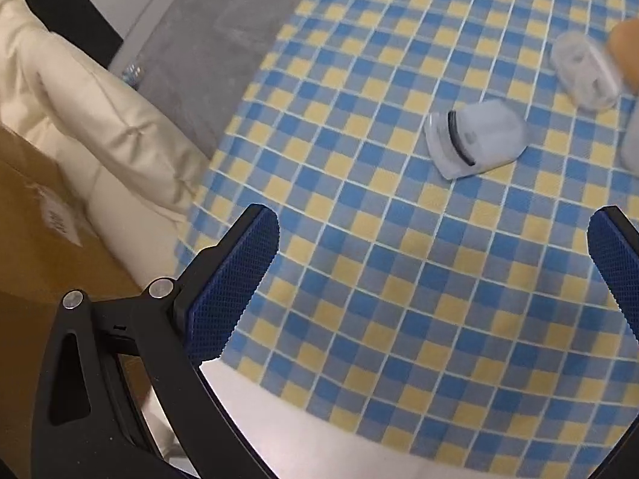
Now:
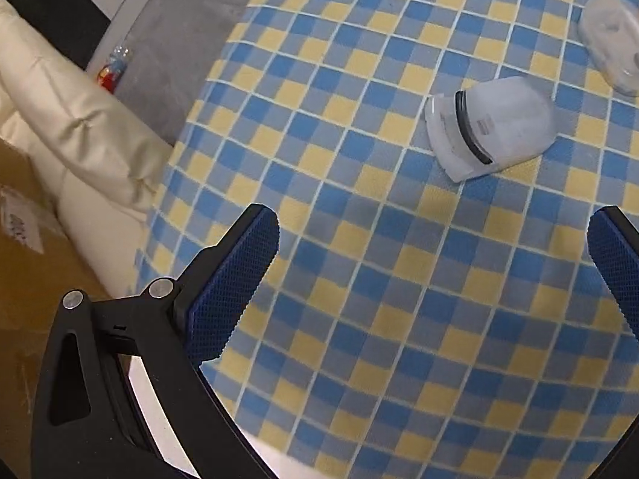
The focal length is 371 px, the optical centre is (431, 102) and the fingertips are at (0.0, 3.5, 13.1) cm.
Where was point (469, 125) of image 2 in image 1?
[458, 137]
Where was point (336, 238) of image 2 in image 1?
[354, 225]
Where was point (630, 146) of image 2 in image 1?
[590, 154]
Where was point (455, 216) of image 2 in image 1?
[448, 207]
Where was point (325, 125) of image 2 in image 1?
[345, 138]
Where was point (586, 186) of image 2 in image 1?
[552, 185]
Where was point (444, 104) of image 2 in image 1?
[439, 121]
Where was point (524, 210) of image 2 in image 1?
[502, 203]
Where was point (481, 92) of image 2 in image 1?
[468, 112]
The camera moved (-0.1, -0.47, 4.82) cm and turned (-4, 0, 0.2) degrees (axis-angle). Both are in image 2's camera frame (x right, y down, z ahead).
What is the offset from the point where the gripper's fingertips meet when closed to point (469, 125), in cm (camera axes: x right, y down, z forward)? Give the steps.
In image 1: (458, 137)
Lens distortion: small
Without the rotation = (458, 137) rotated by (4, 0, -0.2) degrees = (458, 111)
Disparity in y = 111 - 125 = -14 px
Pixels from centre = 111 - 102 = 9 px
Depth = (focal length * move down - pixels from centre * move ahead) / disparity = (371 * (-0.47) - 9 * 4.82) / (-14) = (-174.37 - 43.38) / (-14) = -217.75 / (-14) = 15.6 cm
Right of the camera = (x - centre x) * depth / focal length = (469 - 431) * 15.6 / 371 = 1.6 cm
Down from the camera = (y - centre y) * depth / focal length = (125 - 102) * 15.6 / 371 = 1.0 cm
From the fingertips = (right, down, depth) - fingertips = (1.6, 1.0, 15.6) - (0.0, 3.5, 13.1) = (1.6, -2.5, 2.5) cm
Would the fingertips close on that exact spot? no
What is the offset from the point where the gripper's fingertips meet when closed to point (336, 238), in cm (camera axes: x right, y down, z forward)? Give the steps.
In image 1: (354, 225)
Lens distortion: small
Without the rotation = (354, 225) rotated by (4, 0, -0.2) degrees = (356, 197)
Disparity in y = 197 - 238 = -41 px
Pixels from centre = 197 - 102 = 95 px
Depth = (focal length * move down - pixels from centre * move ahead) / disparity = (371 * (-0.47) - 95 * 4.82) / (-41) = (-174.37 - 457.9) / (-41) = -632.27 / (-41) = 15.4 cm
Right of the camera ≈ -4.2 cm
Down from the camera ≈ 6.1 cm
From the fingertips = (right, down, depth) - fingertips = (-4.2, 6.1, 15.4) - (0.0, 3.5, 13.1) = (-4.2, 2.6, 2.3) cm
Would the fingertips close on that exact spot? no
